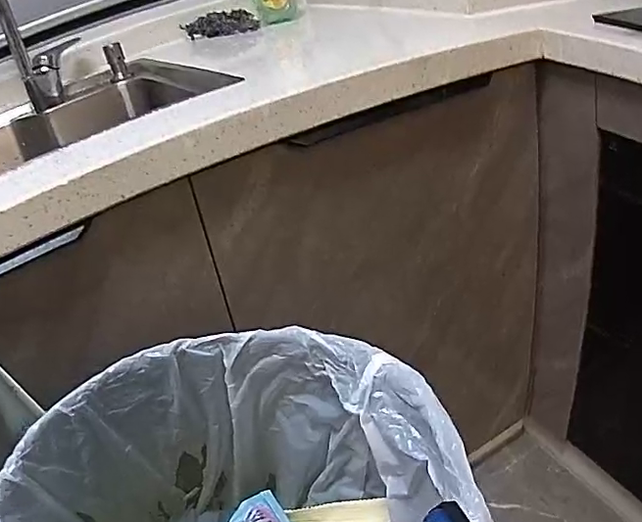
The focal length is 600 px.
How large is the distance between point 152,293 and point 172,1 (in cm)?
73.2

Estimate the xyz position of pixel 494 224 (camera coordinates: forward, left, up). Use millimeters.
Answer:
(835, -245, 56)

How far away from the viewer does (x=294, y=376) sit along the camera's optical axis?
0.361 meters

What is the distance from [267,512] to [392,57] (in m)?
0.507

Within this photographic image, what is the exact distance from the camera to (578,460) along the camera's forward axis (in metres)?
1.024

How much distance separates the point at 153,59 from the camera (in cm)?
92.9

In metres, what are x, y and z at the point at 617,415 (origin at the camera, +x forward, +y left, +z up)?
(0.902, -0.500, -0.232)

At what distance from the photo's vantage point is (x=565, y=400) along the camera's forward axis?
3.317 feet

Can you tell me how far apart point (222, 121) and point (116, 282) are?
18.6 cm

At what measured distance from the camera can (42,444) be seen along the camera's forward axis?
301 millimetres

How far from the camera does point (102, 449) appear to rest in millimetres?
343

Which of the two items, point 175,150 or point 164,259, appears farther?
point 164,259

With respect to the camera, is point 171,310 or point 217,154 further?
point 171,310

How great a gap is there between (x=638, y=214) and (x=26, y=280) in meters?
0.732

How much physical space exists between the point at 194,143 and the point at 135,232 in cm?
10.2

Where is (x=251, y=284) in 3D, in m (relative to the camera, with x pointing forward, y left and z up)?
(0.653, 0.075, -0.025)

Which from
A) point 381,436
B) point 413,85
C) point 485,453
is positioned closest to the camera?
point 381,436

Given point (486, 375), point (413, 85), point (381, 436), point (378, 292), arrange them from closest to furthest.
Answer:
point (381, 436) < point (413, 85) < point (378, 292) < point (486, 375)

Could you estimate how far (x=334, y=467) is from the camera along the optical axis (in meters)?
0.387

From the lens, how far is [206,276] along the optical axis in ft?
2.029

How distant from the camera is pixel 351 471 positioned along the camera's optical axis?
0.385m

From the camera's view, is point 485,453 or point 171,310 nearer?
point 171,310

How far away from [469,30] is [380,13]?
0.242 meters
